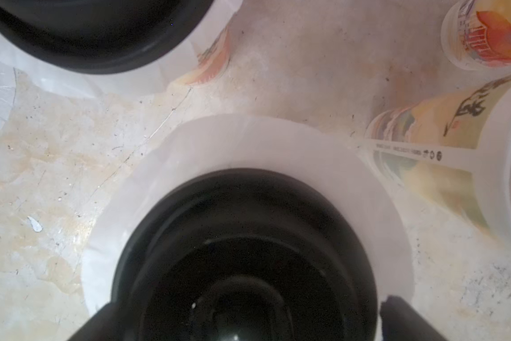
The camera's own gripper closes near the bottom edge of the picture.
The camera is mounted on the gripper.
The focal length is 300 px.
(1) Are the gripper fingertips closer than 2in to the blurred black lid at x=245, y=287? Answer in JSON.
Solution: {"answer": true}
